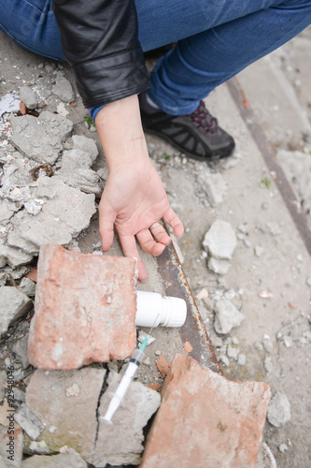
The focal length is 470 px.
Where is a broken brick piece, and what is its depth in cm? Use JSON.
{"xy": [82, 309], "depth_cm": 48.9}
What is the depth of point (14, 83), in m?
0.640
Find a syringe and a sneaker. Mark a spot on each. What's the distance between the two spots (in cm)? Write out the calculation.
Syringe: pixel (126, 379), depth ≈ 49.7 cm
Sneaker: pixel (188, 131), depth ≈ 80.0 cm
Gap across the image ≈ 34.0 cm
Depth gap = 80.0 − 49.7 = 30.3 cm
Distance = √(gap across the image² + depth gap²) = √(34.0² + 30.3²) = 45.5 cm
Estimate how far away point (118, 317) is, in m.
0.502
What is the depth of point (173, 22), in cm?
58.4
